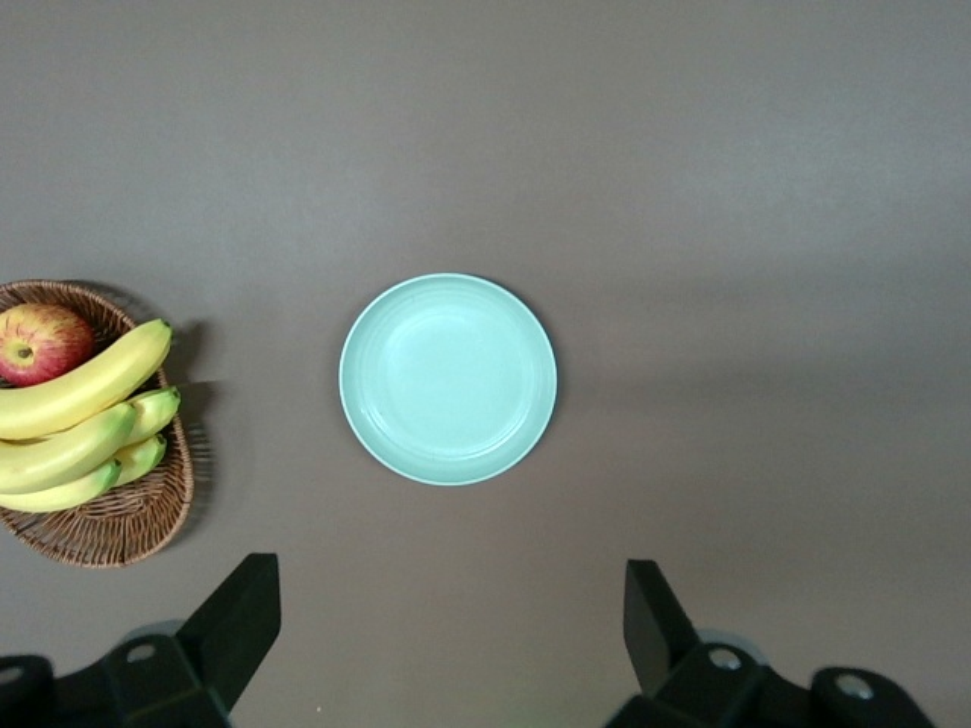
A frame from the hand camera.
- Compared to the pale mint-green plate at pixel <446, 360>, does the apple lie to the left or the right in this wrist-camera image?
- Left.
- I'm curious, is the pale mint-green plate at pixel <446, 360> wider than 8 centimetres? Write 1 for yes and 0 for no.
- 1
